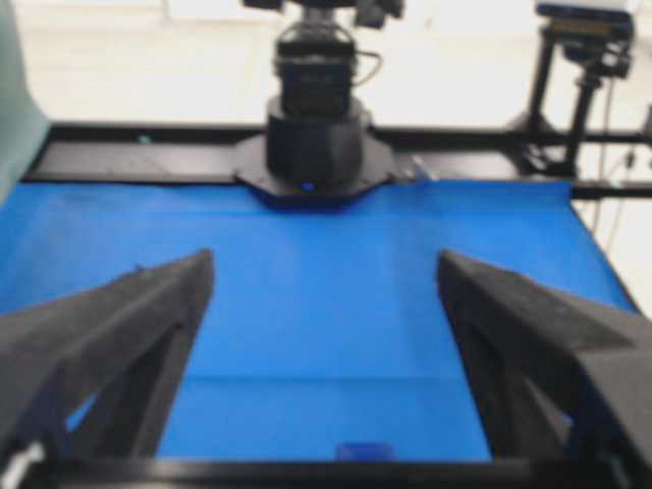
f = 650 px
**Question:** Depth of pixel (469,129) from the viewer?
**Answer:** Around 0.930 m.

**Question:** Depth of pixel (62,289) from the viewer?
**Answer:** Around 0.623 m.

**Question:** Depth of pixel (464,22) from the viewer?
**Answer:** Around 3.715 m.

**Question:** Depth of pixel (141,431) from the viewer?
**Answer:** Around 0.126 m.

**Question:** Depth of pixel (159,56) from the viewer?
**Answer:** Around 3.519 m.

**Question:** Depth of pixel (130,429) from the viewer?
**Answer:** Around 0.127 m.

